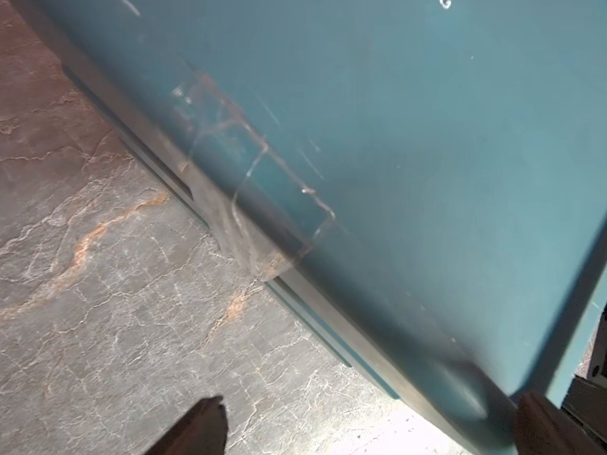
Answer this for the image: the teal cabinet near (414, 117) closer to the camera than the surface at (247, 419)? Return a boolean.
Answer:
True
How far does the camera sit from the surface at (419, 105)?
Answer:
Approx. 105 millimetres
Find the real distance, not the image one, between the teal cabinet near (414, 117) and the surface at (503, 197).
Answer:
Approx. 39 millimetres
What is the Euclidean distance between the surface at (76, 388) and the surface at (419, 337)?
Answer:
Approx. 273 millimetres
